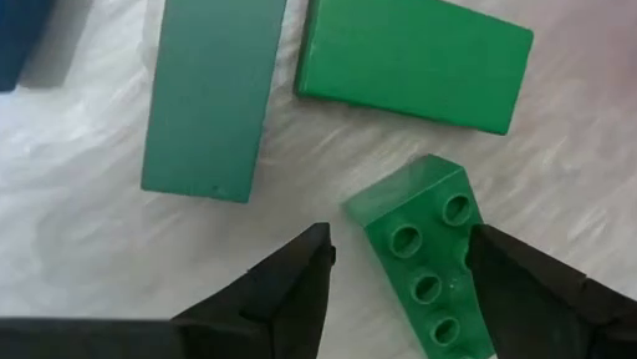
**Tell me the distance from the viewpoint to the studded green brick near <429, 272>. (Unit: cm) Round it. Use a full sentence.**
The camera's distance to the studded green brick near <429, 272> comes out to 11cm.

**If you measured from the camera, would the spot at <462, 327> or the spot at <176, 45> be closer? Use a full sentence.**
Between the spot at <462, 327> and the spot at <176, 45>, the lens is nearest to the spot at <176, 45>.

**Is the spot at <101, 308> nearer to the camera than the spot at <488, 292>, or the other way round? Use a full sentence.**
Measured from the camera, the closer of the spot at <488, 292> and the spot at <101, 308> is the spot at <488, 292>.

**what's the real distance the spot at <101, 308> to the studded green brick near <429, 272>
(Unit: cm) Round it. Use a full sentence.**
Measured point to point, the spot at <101, 308> and the studded green brick near <429, 272> are 9cm apart.

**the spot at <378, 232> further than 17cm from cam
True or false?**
false

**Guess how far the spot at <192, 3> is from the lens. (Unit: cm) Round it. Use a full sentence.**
Along the camera's viewing axis, the spot at <192, 3> is 9cm out.

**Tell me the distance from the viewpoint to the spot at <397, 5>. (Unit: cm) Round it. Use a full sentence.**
The camera sees the spot at <397, 5> at a depth of 9cm.

